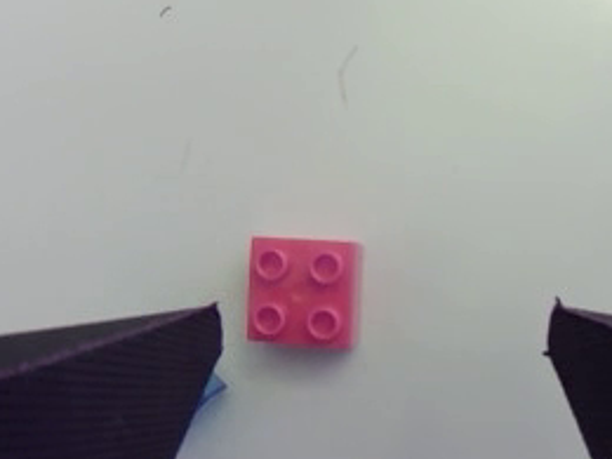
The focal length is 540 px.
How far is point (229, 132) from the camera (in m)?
0.18
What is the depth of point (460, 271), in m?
0.17
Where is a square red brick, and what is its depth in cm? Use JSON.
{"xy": [302, 269], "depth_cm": 15.6}
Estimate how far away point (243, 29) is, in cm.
18.6
